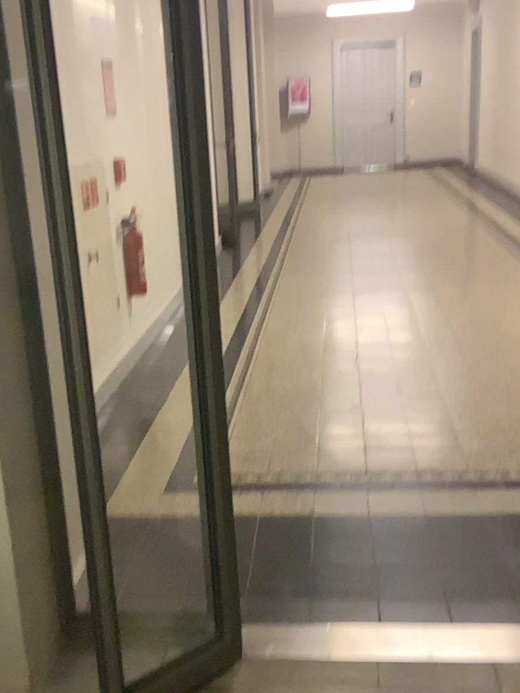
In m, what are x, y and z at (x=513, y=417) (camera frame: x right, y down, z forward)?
(1.15, 0.32, 4.21)

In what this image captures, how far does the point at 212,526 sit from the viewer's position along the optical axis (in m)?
2.41

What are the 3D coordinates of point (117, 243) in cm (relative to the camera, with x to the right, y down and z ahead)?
(-32, -23, 207)

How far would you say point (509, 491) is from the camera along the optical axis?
3.48 meters

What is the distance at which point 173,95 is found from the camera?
2134mm

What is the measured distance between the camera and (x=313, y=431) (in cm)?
401

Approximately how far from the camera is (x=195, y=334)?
92.1 inches

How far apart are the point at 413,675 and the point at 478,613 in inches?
12.5

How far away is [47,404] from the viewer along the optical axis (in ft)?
7.25

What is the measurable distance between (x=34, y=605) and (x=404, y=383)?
101 inches

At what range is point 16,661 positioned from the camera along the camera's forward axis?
2364 millimetres

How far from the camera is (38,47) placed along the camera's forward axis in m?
1.83

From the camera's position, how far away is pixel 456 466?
150 inches

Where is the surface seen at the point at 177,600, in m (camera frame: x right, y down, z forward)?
(-0.23, 0.72, 2.59)

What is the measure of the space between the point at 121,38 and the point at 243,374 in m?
2.59
